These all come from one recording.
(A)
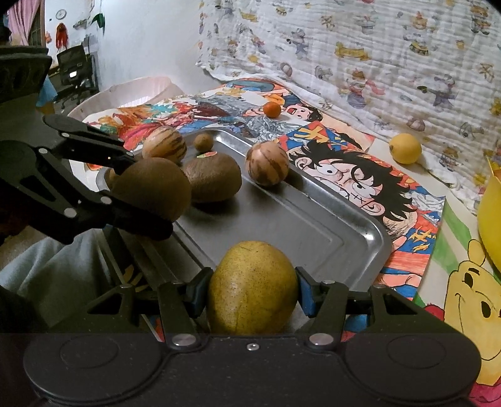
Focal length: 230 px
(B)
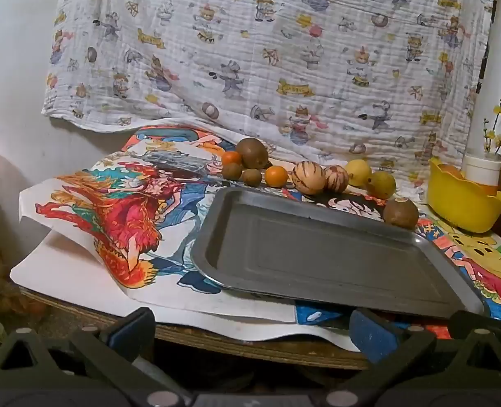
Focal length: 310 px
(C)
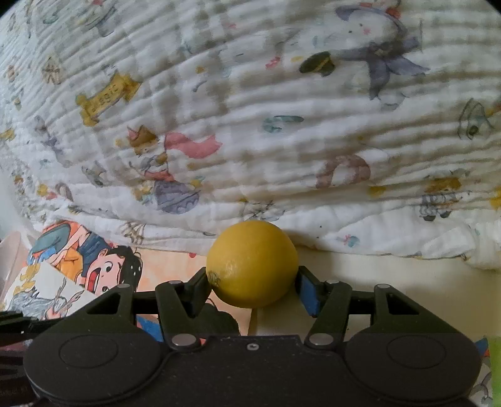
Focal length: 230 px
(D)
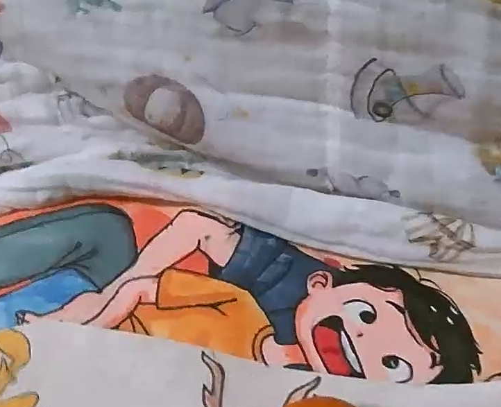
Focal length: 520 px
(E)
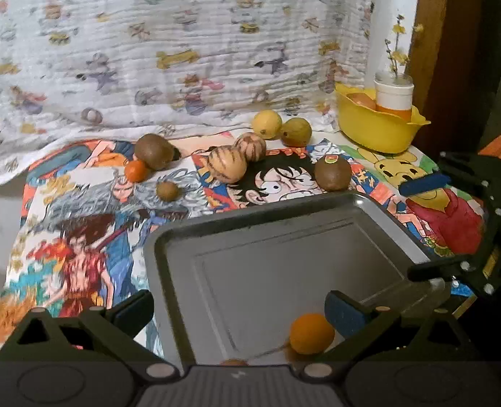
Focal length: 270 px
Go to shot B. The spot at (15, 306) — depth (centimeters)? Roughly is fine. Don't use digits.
seventy-eight centimetres
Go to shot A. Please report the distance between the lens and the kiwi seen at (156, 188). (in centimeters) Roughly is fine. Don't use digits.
fifteen centimetres
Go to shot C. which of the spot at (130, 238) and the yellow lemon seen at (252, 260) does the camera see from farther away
the spot at (130, 238)
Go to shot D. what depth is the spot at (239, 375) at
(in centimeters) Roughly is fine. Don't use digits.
eighteen centimetres
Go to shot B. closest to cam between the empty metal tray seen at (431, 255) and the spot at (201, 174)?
the empty metal tray seen at (431, 255)
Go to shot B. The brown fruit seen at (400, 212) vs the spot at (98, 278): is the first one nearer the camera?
no
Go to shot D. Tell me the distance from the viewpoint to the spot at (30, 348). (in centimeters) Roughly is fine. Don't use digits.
eighteen centimetres
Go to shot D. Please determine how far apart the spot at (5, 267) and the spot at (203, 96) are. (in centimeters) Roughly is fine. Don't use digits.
eleven centimetres
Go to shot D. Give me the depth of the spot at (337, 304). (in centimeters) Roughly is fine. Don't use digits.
twenty-one centimetres
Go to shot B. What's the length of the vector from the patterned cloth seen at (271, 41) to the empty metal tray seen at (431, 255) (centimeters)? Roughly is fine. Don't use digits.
forty-seven centimetres
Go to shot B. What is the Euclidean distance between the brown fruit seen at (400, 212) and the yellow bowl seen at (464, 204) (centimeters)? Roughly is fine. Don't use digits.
twenty centimetres
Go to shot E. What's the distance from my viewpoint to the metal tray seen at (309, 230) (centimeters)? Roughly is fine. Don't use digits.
thirty-one centimetres
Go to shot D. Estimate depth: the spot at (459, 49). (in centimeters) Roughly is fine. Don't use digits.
nineteen centimetres
